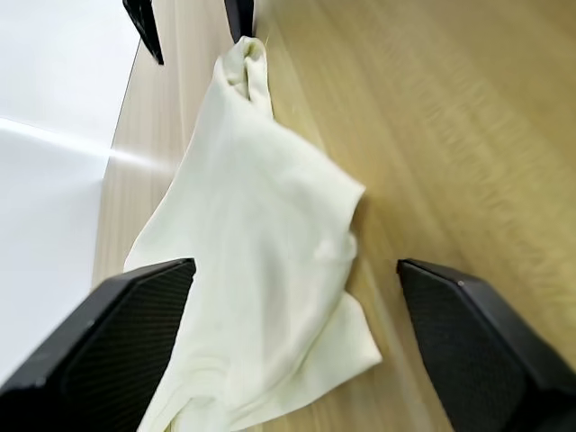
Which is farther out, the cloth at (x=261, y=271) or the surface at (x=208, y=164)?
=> The surface at (x=208, y=164) sits farther back.
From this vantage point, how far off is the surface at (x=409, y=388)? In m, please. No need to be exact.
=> Approximately 0.10 metres.
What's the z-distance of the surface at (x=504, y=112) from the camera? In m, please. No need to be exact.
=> Depth: 0.09 metres.
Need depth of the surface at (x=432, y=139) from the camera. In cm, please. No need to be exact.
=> 10 centimetres from the camera.
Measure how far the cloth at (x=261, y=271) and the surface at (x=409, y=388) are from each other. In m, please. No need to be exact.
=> Looks like 0.09 metres.
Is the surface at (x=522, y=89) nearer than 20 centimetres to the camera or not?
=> Yes.
